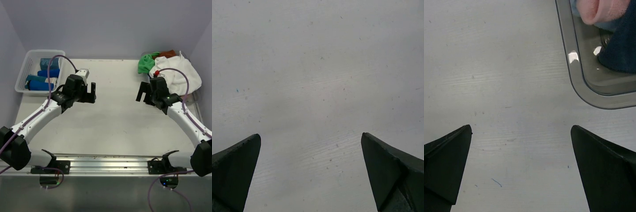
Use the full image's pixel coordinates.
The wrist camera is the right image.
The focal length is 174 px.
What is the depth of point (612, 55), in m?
0.229
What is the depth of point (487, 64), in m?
0.295
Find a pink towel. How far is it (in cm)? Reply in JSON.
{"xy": [600, 9], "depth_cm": 18.5}
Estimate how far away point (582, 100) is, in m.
0.269
